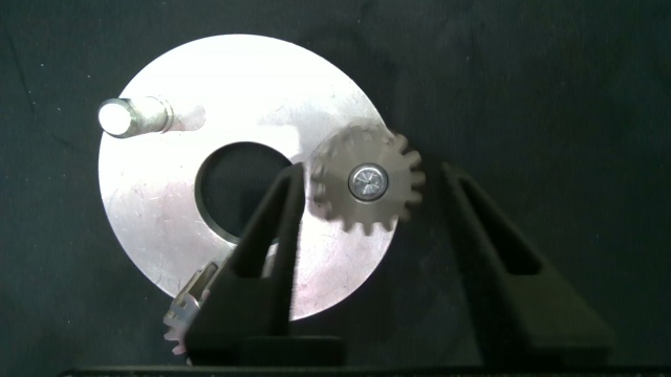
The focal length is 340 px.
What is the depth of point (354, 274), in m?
0.165
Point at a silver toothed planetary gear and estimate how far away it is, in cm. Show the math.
Pixel: (367, 177)
Edges: (311, 172), (418, 186)
Apparent size = √((418 - 311)² + (186 - 172)²) = 108 px
Actual size ≈ 3.9 cm
Depth = focal length × actual size / apparent size = 340 × 3.9 / 108 = 12.3 cm
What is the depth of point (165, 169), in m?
0.151
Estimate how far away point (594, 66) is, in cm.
14.1
